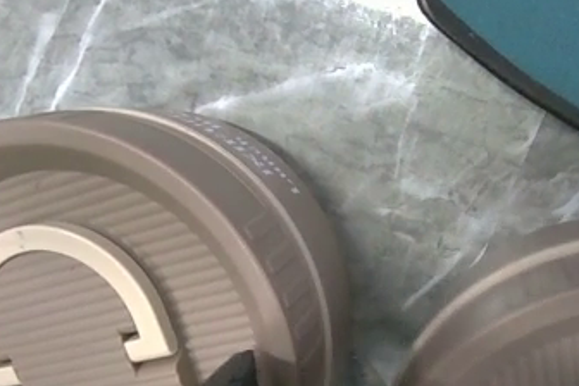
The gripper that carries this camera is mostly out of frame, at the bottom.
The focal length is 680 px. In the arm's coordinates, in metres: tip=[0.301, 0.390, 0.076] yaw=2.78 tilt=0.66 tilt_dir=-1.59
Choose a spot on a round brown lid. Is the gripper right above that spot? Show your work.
Round brown lid: at (76, 262)
Spot straight below the gripper: (297, 369)
Offset right in the image ≈ -0.050 m
Offset up in the image ≈ 0.023 m
Image right, in the arm's axes = (cos(yaw), sin(yaw)) = (cos(2.78), sin(2.78)) = (-0.935, 0.354)
Image up, in the arm's axes = (-sin(yaw), cos(yaw)) = (-0.354, -0.935)
Move = offset right · image right + offset up · image up = -0.050 · (-0.935, 0.354) + 0.023 · (-0.354, -0.935) = (0.039, -0.039) m
Goal = tip + move = (0.301, 0.390) + (0.039, -0.039) = (0.340, 0.351) m
Length of the move = √(0.039² + (-0.039)²) = 0.055 m
Lined up (within 0.02 m)? 0.055 ≥ 0.02, so no
